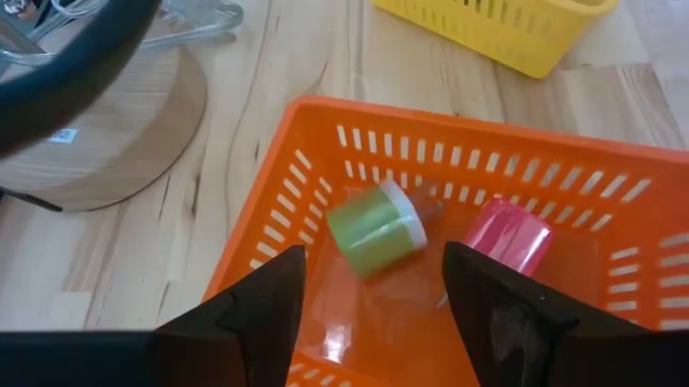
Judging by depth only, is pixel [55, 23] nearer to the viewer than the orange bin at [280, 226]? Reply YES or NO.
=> NO
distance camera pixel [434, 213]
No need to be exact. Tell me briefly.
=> The distance from the camera to pixel [434, 213] is 7 inches.
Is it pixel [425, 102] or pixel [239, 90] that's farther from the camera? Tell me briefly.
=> Between pixel [425, 102] and pixel [239, 90], the one lying at greater depth is pixel [239, 90].
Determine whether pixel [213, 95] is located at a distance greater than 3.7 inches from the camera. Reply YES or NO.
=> YES
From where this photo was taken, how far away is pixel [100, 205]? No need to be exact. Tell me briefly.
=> Measured from the camera, pixel [100, 205] is 8 inches away.
